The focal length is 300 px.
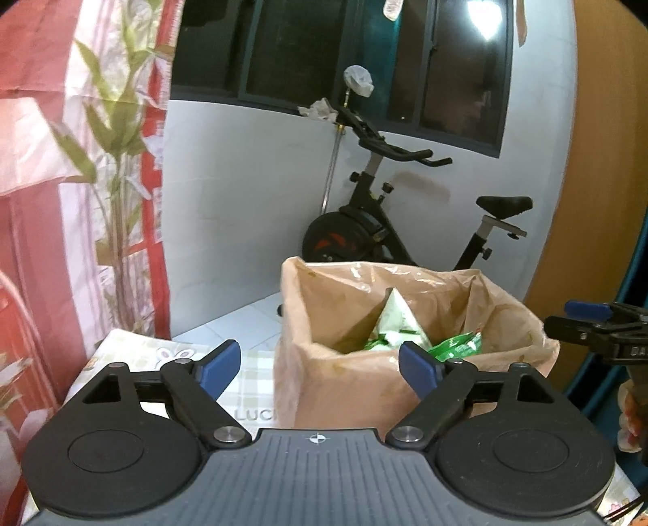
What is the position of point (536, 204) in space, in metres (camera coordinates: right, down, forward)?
(0.993, -0.314, 1.093)

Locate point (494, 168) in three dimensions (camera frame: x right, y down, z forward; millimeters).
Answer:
(831, -497, 1192)

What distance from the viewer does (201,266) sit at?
48.53 inches

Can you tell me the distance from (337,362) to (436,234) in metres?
1.407

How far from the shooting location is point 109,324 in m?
0.517

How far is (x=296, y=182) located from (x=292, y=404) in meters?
1.418

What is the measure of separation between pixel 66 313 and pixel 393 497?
535 millimetres

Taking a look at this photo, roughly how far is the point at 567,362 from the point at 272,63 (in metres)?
1.788

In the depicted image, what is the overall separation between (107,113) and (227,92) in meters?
0.915

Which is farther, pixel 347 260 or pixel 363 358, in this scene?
pixel 347 260

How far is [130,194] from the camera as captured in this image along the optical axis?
53.9cm

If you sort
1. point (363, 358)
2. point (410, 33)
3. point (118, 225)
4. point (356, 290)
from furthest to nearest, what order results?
point (410, 33) → point (118, 225) → point (356, 290) → point (363, 358)

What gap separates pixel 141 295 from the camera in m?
0.646

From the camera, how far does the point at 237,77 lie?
1129mm

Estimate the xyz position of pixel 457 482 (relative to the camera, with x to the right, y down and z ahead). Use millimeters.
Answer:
(26, 39, 42)

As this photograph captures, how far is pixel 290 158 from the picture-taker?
4.715ft

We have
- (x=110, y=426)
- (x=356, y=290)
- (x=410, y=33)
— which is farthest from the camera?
(x=410, y=33)

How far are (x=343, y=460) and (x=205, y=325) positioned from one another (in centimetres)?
144.4

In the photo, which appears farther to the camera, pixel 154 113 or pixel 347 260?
pixel 347 260

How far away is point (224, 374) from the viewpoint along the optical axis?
11.3cm

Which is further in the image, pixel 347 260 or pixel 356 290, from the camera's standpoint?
pixel 347 260

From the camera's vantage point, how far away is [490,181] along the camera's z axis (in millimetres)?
1217

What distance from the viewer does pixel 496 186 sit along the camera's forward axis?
1.204 m
